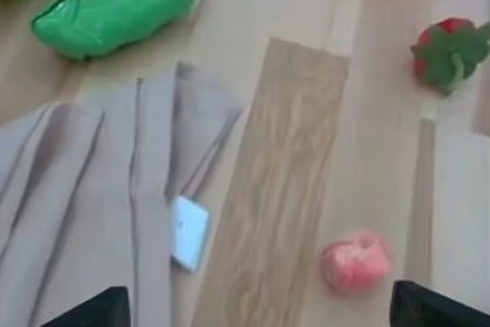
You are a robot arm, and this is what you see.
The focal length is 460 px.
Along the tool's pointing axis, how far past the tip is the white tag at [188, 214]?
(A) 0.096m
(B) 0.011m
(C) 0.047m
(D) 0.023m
(A)
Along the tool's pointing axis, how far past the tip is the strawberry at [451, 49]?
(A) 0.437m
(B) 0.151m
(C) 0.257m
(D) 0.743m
(B)
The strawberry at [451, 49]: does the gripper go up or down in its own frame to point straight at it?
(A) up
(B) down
(A)
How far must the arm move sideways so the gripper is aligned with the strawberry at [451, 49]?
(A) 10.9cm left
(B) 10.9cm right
(B)
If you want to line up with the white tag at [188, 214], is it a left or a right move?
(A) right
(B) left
(B)
